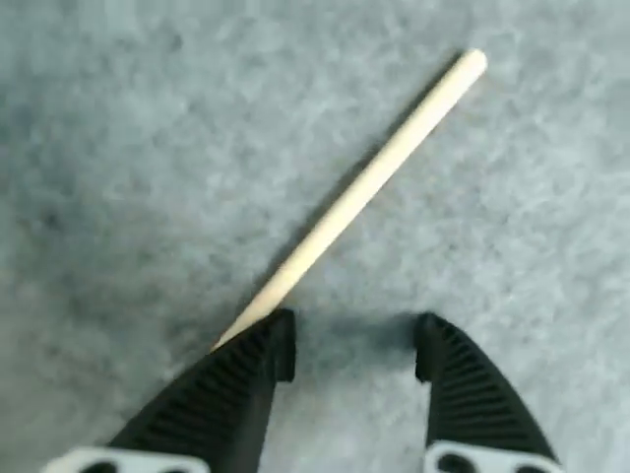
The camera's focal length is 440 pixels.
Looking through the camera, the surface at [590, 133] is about 0.097 m away.
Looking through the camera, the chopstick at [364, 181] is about 0.097 m away.
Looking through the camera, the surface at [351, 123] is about 0.095 m away.
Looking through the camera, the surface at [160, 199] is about 0.100 m away.
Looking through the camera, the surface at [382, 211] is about 0.102 m away.
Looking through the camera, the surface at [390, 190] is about 0.100 m away.
